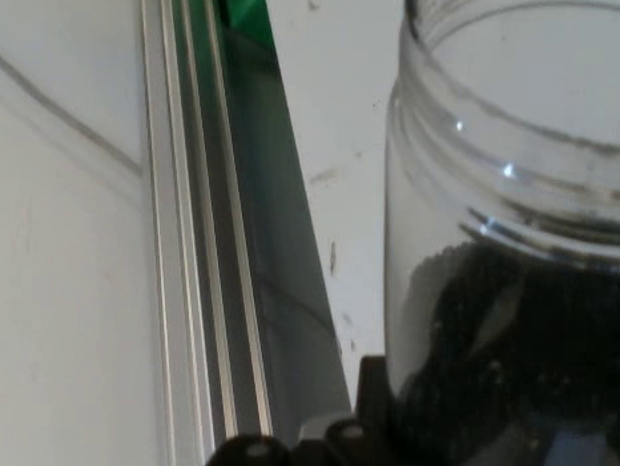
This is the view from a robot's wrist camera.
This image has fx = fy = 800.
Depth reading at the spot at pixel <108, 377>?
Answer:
approx. 22.6 inches
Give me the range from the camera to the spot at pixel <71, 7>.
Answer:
approx. 30.2 inches
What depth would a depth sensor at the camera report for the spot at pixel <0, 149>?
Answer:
approx. 24.6 inches
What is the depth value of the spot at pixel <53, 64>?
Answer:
approx. 27.9 inches
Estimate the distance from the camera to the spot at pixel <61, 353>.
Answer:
approx. 22.1 inches
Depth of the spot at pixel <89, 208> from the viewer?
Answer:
approx. 25.6 inches
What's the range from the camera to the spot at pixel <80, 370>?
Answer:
approx. 22.1 inches
